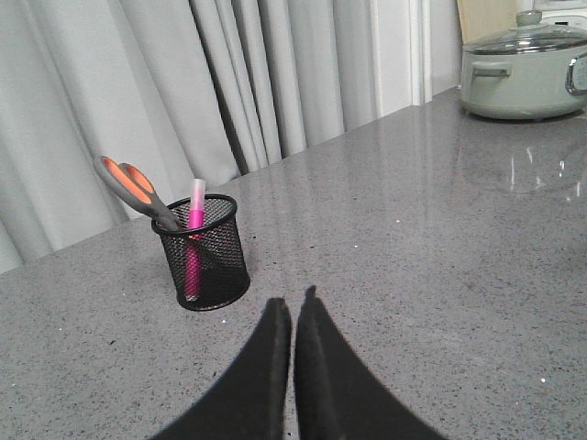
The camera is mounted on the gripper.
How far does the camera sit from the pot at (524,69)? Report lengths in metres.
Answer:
Approximately 0.810 m
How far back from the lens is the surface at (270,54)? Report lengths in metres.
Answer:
Approximately 0.842 m
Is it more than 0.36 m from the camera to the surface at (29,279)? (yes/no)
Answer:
Yes
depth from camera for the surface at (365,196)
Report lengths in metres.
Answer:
Approximately 0.675 m
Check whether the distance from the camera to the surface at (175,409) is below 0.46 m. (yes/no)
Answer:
Yes
